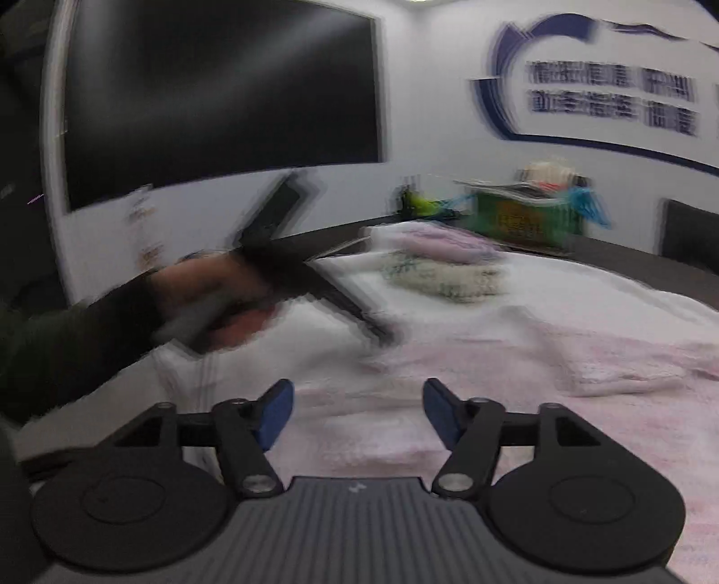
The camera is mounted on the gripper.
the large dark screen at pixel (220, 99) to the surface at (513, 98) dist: 221.5 cm
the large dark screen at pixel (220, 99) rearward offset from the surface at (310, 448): 143.9 cm
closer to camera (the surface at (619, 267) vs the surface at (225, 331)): the surface at (225, 331)
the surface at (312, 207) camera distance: 237.4 cm
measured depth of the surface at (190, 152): 164.4 cm
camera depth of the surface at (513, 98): 212.1 cm
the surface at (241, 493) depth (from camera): 5.2 cm
